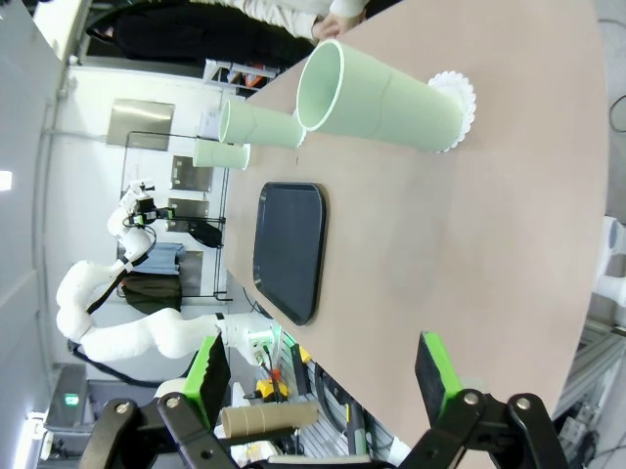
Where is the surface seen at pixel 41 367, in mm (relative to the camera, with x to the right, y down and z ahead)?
(-3314, 1514, 3217)

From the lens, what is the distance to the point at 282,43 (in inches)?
91.00

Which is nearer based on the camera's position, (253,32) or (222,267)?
(253,32)

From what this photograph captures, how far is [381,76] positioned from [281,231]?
20.29 inches

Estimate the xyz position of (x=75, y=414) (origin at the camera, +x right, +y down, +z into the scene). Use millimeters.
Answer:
(-2997, 2157, 3379)

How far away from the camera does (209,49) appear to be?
2080 mm

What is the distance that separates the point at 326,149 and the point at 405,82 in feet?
1.036

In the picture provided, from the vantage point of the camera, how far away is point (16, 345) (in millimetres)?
2551

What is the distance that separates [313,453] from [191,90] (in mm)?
4230

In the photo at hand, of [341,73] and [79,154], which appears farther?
[79,154]

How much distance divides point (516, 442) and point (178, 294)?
14.485 feet

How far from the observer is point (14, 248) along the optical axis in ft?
8.414

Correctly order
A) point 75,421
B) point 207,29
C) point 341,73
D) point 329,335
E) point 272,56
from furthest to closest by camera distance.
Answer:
point 75,421 > point 272,56 > point 207,29 > point 329,335 > point 341,73

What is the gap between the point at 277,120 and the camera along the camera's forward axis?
0.689 metres

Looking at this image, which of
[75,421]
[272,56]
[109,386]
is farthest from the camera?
[109,386]

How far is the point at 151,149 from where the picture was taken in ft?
12.658

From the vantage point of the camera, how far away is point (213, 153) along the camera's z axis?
100.5 centimetres

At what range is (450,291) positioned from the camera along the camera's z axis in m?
0.356

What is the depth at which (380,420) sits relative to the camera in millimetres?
438

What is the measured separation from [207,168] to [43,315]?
2.839 m

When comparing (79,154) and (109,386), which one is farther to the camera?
(109,386)

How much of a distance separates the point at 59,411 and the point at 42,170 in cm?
293.4

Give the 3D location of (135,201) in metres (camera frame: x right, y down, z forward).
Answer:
(-0.587, -0.138, 1.066)
